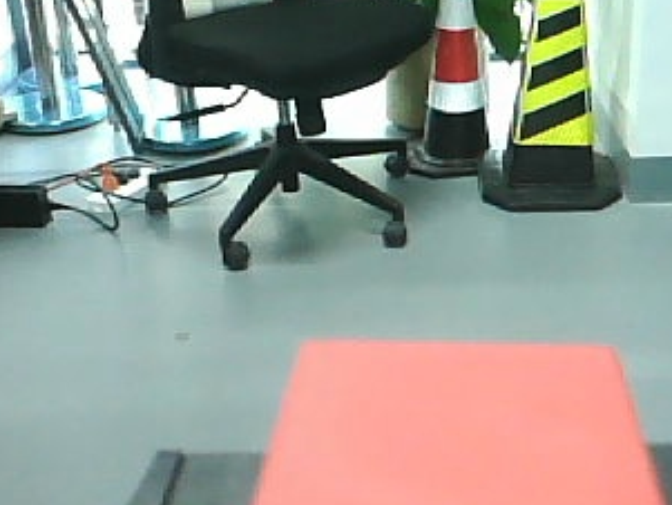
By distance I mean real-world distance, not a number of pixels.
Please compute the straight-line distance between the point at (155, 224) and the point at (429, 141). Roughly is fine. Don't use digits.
seventy-three centimetres
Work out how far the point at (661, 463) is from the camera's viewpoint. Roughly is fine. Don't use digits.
nine centimetres
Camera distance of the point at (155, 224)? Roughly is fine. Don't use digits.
two hundred sixty-two centimetres
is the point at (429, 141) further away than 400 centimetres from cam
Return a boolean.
false
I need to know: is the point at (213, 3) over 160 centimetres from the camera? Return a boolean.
true
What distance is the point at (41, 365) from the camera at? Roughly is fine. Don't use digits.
two hundred eight centimetres
